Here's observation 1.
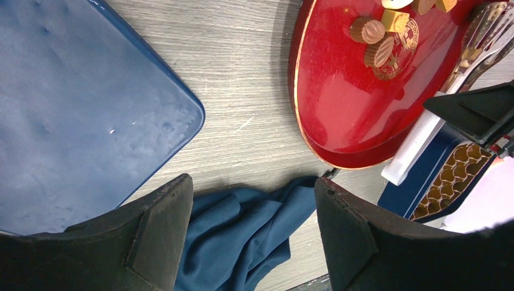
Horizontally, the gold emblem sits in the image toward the right.
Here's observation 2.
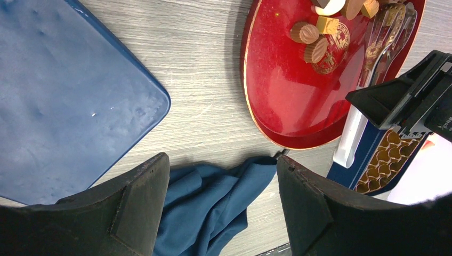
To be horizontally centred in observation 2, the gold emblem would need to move left.
